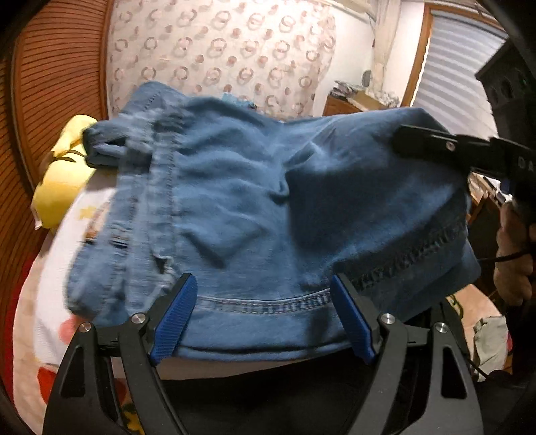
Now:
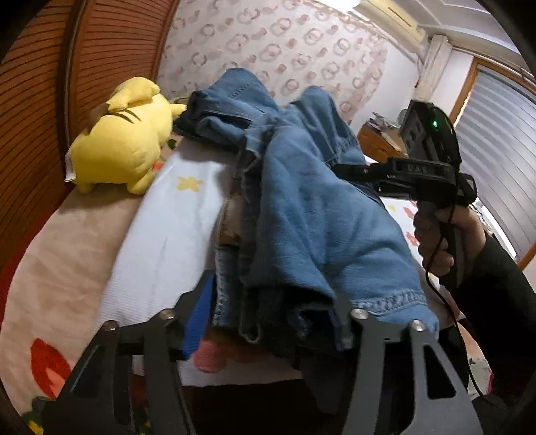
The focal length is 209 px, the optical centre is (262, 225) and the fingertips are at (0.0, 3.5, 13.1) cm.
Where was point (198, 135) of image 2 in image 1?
[94, 164]
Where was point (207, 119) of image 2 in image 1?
[93, 149]
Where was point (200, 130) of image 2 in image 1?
[93, 160]
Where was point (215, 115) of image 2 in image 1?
[101, 143]
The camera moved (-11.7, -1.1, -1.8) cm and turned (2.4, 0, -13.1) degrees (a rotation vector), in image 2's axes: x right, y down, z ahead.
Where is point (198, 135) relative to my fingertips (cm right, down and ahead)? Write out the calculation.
In image 1: (94, 164)
Lens distortion: too large to triangulate
Estimated depth ≈ 22.0 cm
Right of the camera ≈ -7.5 cm
Down from the camera ≈ -10.6 cm
From the fingertips = (right, down, depth) - fingertips = (-7.5, -10.6, 22.0) - (0.0, 3.5, 13.1) = (-7.5, -14.1, 8.9) cm
Between the fingers? no
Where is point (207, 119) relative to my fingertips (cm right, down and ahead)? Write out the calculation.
In image 1: (93, 149)
Lens distortion: too large to triangulate
Estimated depth ≈ 19.8 cm
Right of the camera ≈ -5.9 cm
Down from the camera ≈ -11.3 cm
From the fingertips = (right, down, depth) - fingertips = (-5.9, -11.3, 19.8) - (0.0, 3.5, 13.1) = (-5.9, -14.8, 6.7) cm
Between the fingers? no
